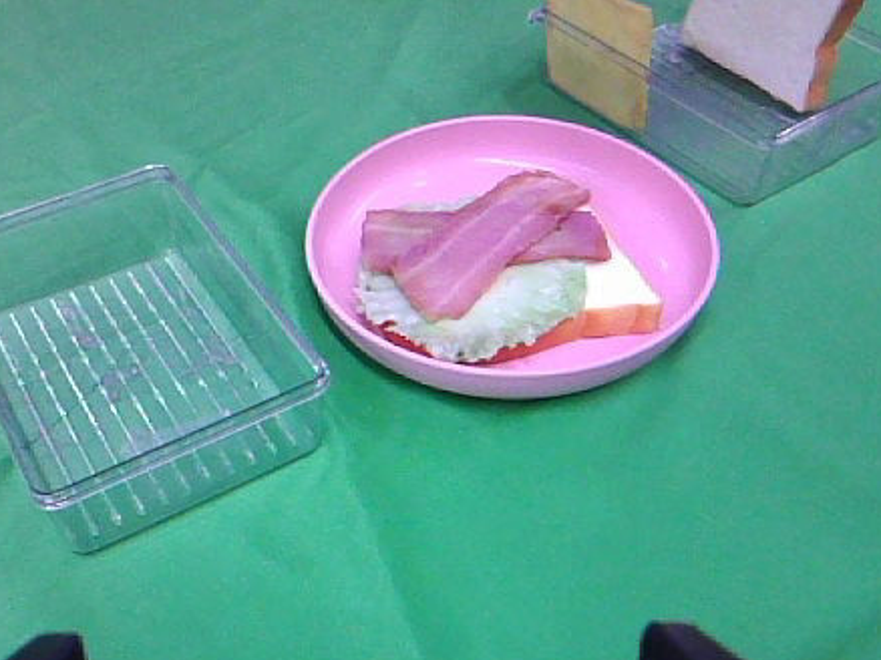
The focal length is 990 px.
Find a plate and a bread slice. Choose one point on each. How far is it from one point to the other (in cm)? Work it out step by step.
Plate: pixel (449, 159), depth ≈ 57.9 cm
Bread slice: pixel (779, 43), depth ≈ 61.3 cm
Gap in the image plane ≈ 21.9 cm
Depth gap = 61.3 - 57.9 = 3.4 cm
Distance = √(gap in the image plane² + depth gap²) = √(21.9² + 3.4²) = 22.2 cm
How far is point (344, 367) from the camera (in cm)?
49.7
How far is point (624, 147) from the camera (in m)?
0.56
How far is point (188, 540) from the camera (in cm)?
43.1
